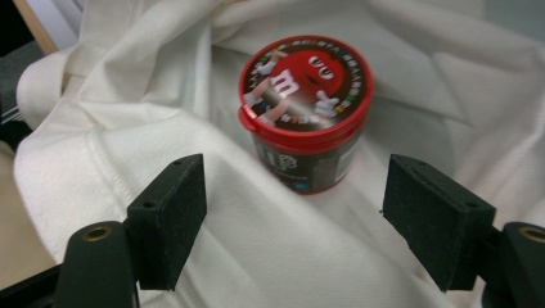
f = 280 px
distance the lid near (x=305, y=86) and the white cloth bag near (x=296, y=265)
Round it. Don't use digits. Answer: Eight centimetres.
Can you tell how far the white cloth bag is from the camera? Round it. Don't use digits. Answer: Eleven centimetres.
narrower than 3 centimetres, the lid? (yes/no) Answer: No.
